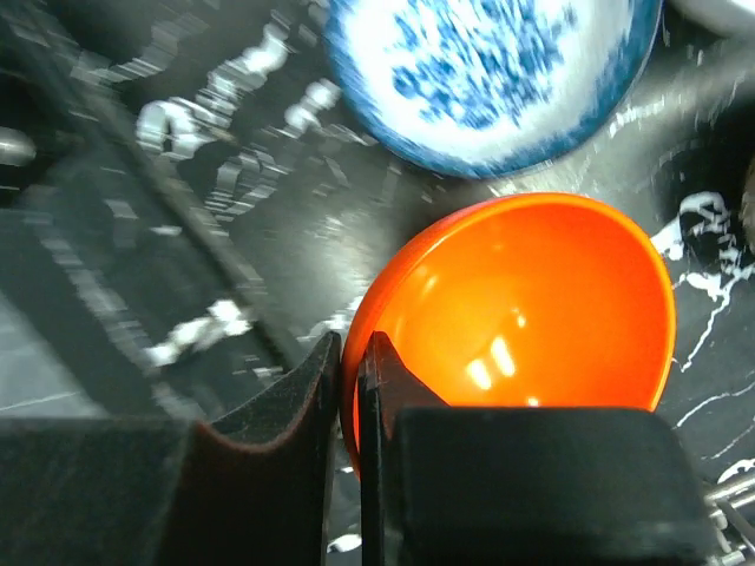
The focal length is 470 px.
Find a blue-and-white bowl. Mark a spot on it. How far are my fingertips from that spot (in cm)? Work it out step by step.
Where the fingertips would meet: pixel (353, 339), depth ≈ 14.9 cm
Blue-and-white bowl: pixel (476, 89), depth ≈ 20.9 cm
Ahead = object depth − fingertip depth = 20.9 − 14.9 = 6.0 cm
Right of the fingertips ≈ 5.2 cm
Down from the fingertips ≈ -10.7 cm
Total distance = √(ahead² + right² + down²) = √(6.0² + 5.2² + (-10.7)²) = 13.3 cm
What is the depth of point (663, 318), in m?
0.153
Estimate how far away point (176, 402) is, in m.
0.275
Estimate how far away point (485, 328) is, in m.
0.172
